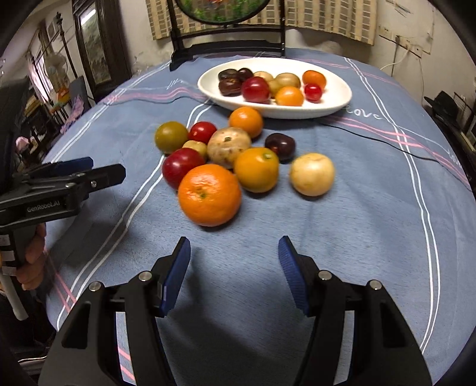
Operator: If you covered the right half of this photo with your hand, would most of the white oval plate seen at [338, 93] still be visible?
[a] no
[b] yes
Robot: a
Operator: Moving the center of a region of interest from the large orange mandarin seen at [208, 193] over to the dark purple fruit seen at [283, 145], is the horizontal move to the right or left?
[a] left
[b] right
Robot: b
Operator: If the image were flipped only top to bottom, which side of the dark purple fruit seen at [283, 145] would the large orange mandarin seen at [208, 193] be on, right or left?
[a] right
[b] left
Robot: b
